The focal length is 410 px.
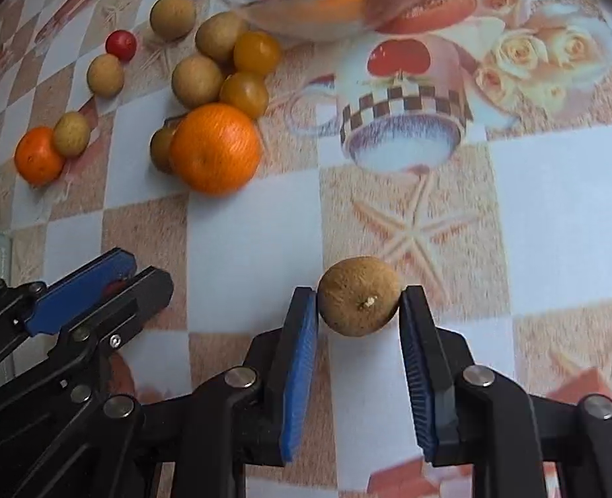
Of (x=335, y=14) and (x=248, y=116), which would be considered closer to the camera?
(x=335, y=14)

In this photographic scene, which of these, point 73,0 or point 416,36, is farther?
point 73,0

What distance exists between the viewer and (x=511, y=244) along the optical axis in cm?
12.7

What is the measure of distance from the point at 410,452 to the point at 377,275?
0.231 ft

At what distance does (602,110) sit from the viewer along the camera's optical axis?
115 mm

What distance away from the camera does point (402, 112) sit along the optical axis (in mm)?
148

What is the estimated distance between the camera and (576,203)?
118mm

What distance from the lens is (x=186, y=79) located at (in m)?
0.168

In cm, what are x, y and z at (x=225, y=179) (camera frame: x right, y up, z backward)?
(-3.2, 2.6, -15.5)

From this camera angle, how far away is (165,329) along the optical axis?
181 mm

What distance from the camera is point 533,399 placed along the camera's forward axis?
73 millimetres

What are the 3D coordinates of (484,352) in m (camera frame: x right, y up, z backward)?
(0.059, -0.037, -0.126)

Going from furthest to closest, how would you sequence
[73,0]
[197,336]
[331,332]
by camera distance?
[73,0]
[197,336]
[331,332]

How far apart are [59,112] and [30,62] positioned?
129 mm

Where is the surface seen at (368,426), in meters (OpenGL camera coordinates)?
(0.021, -0.066, -0.139)

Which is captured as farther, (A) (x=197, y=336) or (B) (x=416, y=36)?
(A) (x=197, y=336)

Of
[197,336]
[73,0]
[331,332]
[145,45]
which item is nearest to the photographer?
[331,332]

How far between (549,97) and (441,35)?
5.3cm

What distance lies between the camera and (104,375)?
0.120 meters

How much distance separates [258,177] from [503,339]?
11.6 centimetres

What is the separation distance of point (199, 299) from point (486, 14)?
0.175 m

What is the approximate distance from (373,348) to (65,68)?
305mm

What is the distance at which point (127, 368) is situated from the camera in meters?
0.189
